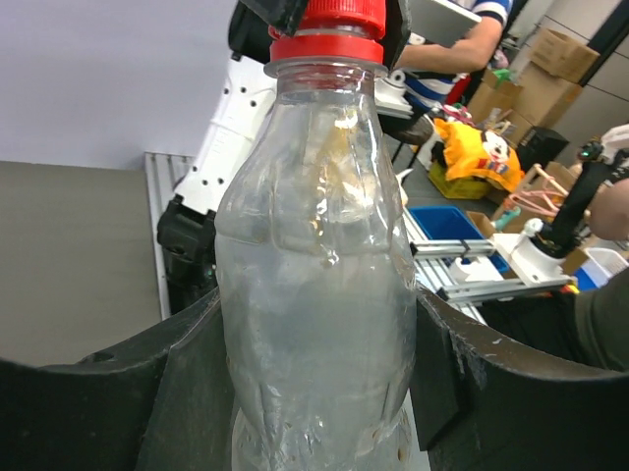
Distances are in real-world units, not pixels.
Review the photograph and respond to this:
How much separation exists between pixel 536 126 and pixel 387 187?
392.6 centimetres

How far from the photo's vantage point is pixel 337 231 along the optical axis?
9.2 centimetres

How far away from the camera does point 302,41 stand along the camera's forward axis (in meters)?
0.09

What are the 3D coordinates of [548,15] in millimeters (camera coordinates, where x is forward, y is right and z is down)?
(3468, 2095, -2023)

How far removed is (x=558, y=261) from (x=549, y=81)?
318.2 centimetres

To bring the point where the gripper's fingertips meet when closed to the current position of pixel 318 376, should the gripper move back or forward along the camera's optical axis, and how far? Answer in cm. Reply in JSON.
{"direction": "back", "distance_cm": 4.9}

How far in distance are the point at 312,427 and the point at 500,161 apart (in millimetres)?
2860

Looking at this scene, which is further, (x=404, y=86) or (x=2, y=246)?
(x=404, y=86)

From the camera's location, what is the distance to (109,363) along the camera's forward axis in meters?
0.07

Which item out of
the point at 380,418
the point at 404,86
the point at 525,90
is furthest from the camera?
the point at 525,90

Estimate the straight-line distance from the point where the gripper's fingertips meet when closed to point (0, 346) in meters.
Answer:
0.47

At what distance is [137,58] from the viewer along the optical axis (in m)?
0.62

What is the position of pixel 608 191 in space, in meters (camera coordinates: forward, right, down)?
(0.812, 0.619, -0.095)

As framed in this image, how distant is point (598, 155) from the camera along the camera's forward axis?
81.6 cm

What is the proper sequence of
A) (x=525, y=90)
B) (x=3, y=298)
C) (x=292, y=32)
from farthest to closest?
(x=525, y=90) → (x=3, y=298) → (x=292, y=32)

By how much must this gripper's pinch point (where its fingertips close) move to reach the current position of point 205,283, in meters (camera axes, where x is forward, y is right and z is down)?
(0.409, -0.166, 0.049)

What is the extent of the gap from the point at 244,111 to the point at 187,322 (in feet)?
1.30

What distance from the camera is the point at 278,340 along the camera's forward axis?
9.7cm

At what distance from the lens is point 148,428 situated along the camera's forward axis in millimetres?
68

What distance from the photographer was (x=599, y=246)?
86.08 inches

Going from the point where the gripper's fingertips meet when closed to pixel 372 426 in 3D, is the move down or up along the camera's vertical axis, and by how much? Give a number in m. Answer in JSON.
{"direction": "down", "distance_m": 0.035}

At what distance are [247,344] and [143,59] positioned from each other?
26.57 inches

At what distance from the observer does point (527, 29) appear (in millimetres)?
3649

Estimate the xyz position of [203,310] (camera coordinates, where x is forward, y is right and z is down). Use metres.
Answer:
(0.108, -0.032, 0.021)

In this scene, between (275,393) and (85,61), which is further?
(85,61)

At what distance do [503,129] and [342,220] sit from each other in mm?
3684

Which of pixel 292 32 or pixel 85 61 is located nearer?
pixel 292 32
